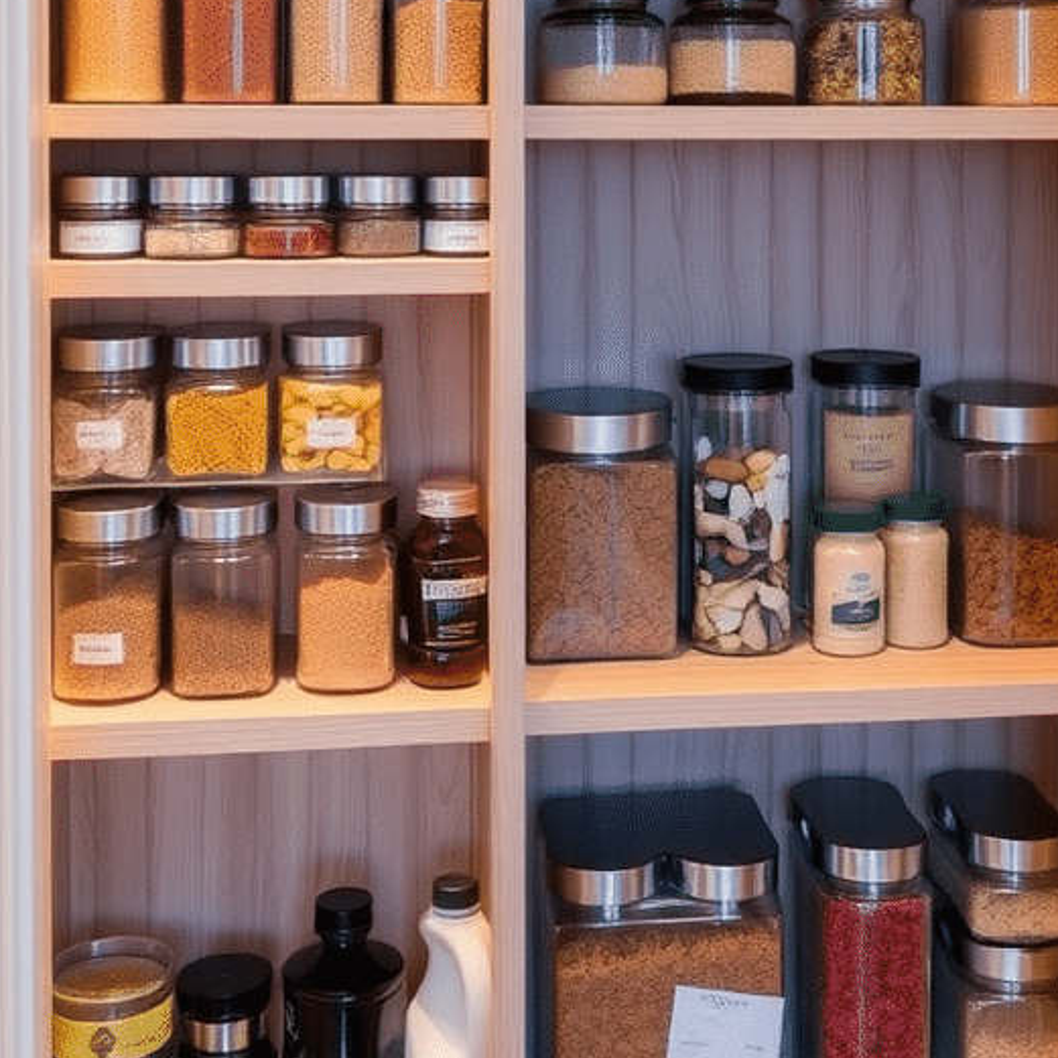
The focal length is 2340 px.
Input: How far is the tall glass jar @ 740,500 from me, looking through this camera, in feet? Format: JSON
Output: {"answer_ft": 5.2}
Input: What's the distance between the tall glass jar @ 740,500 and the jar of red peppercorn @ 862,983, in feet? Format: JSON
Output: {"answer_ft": 1.1}
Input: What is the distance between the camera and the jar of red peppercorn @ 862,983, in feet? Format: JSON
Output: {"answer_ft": 5.1}
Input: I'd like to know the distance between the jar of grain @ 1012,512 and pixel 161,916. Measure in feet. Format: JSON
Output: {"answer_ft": 2.2}
